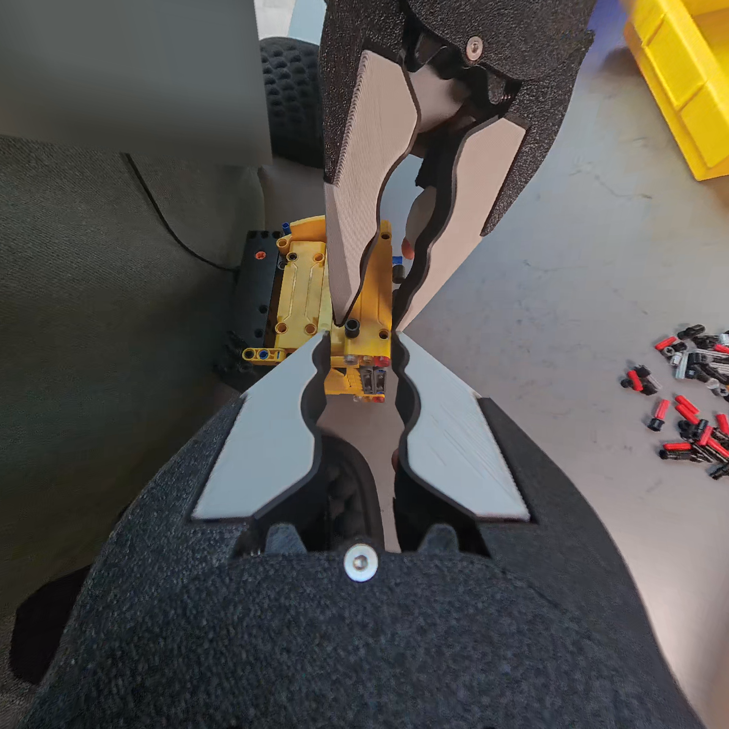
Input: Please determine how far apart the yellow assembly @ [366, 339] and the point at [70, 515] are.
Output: about 193 mm
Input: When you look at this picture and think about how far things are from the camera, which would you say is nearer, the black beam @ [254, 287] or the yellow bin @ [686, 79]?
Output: the black beam
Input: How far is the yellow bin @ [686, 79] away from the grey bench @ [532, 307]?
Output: about 227 mm
